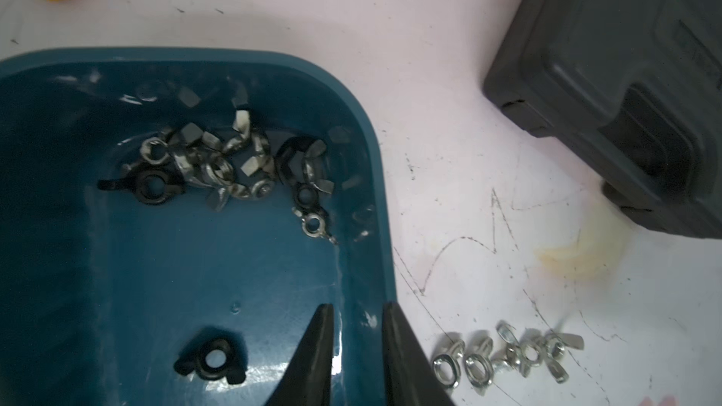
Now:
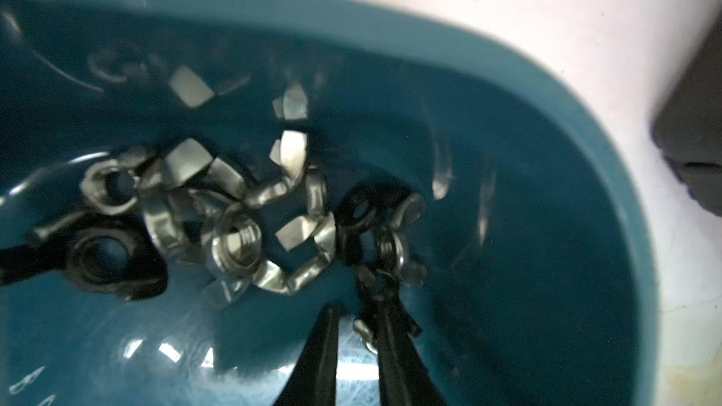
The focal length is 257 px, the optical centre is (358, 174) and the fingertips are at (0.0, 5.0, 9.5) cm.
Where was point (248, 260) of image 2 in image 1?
[227, 179]
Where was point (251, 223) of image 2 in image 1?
[226, 163]
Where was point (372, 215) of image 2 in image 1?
[296, 154]
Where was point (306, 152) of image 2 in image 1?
[250, 120]
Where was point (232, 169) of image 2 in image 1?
[213, 135]
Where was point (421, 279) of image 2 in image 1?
[330, 188]
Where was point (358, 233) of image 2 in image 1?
[288, 164]
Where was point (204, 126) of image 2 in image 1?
[197, 116]
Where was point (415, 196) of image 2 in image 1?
[318, 141]
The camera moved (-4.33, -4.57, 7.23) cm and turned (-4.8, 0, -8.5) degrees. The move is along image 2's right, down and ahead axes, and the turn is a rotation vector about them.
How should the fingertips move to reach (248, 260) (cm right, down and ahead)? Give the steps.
Same point in image 1: (227, 179)
Lens distortion: small
Corrected for the turn = (227, 179) rotated by (4.8, 0, 8.5) degrees = (229, 138)
Shift in y = 138 - 260 = -122 px
Pixels from centre = 138 - 174 = -36 px
Depth = (focal length * move down - pixels from centre * move ahead) / shift = (257 * (-4.57) - (-36) * 7.23) / (-122) = (-1174.49 - (-260.28)) / (-122) = -914.21 / (-122) = 7.5 cm
Right of the camera = (x - centre x) * depth / focal length = (248 - 358) * 7.5 / 257 = -3.2 cm
Down from the camera = (y - centre y) * depth / focal length = (260 - 174) * 7.5 / 257 = 2.5 cm
Offset = (right, down, depth) - fingertips = (-3.2, 2.5, 7.5) - (0.0, 5.0, 9.5) = (-3.2, -2.5, -2.0) cm
If I closed now, would that point be between the fingertips? no
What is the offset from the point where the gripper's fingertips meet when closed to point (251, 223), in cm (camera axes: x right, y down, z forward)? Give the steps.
Same point in image 1: (226, 163)
Lens distortion: small
Corrected for the turn = (226, 163) rotated by (4.8, 0, 8.5) degrees = (229, 122)
Shift in y = 122 - 223 = -101 px
Pixels from centre = 122 - 174 = -52 px
Depth = (focal length * move down - pixels from centre * move ahead) / shift = (257 * (-4.57) - (-52) * 7.23) / (-101) = (-1174.49 - (-375.96)) / (-101) = -798.53 / (-101) = 7.9 cm
Right of the camera = (x - centre x) * depth / focal length = (251 - 358) * 7.9 / 257 = -3.3 cm
Down from the camera = (y - centre y) * depth / focal length = (223 - 174) * 7.9 / 257 = 1.5 cm
Offset = (right, down, depth) - fingertips = (-3.3, 1.5, 7.9) - (0.0, 5.0, 9.5) = (-3.3, -3.5, -1.6) cm
If I closed now, would that point be between the fingertips? no
